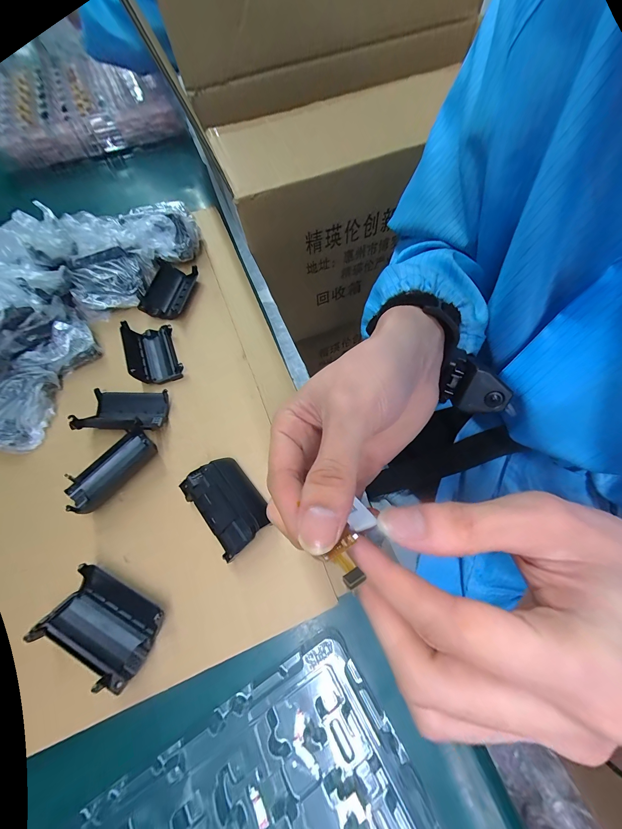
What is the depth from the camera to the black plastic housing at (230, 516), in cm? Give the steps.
Opposite edges: (202, 465), (251, 542)
Physical size across the line of sight ≈ 7.2 cm
Size in the image = √((251 - 202)² + (542 - 465)²) = 91 px
Focal length ≈ 290 px
Depth = focal length × physical size / size in the image = 290 × 7.2 / 91 = 22.9 cm
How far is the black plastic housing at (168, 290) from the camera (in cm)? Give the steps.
Opposite edges: (194, 265), (166, 320)
Physical size across the line of sight ≈ 7.2 cm
Size in the image = √((194 - 166)² + (320 - 265)²) = 62 px
Depth = focal length × physical size / size in the image = 290 × 7.2 / 62 = 33.7 cm
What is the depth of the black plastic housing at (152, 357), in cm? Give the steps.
Opposite edges: (126, 363), (182, 364)
Physical size across the line of sight ≈ 5.8 cm
Size in the image = √((182 - 126)² + (364 - 363)²) = 56 px
Depth = focal length × physical size / size in the image = 290 × 5.8 / 56 = 30.0 cm
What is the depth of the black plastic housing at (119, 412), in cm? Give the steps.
Opposite edges: (68, 416), (168, 418)
Physical size across the line of sight ≈ 9.1 cm
Size in the image = √((168 - 68)² + (418 - 416)²) = 100 px
Depth = focal length × physical size / size in the image = 290 × 9.1 / 100 = 26.4 cm
